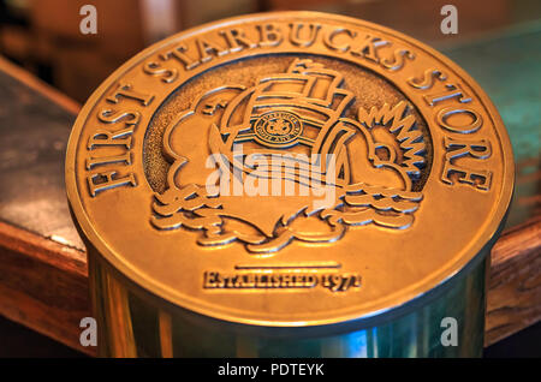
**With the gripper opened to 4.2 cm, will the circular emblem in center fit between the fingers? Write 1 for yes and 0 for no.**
1

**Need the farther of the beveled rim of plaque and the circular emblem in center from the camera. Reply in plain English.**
The more distant is the circular emblem in center.

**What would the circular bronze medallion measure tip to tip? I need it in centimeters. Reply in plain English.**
26.2 cm.

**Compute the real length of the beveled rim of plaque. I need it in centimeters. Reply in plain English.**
Best guess, 24.3 cm.

